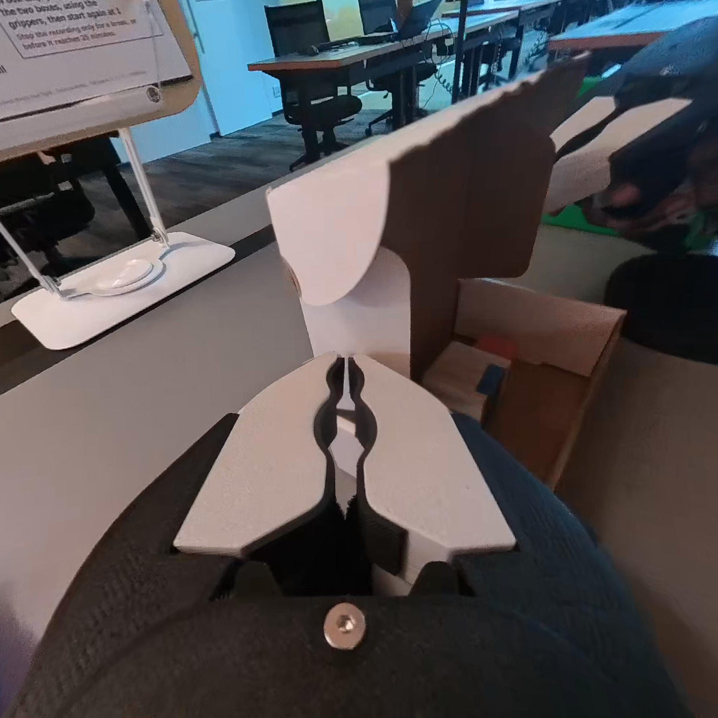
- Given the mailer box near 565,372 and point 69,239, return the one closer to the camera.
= mailer box near 565,372
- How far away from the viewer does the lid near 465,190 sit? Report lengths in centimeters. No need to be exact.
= 17
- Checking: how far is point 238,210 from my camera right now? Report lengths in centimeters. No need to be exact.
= 57
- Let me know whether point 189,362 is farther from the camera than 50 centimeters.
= No
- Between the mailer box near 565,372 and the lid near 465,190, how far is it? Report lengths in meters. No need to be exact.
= 0.16
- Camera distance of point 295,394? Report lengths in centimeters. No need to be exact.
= 10
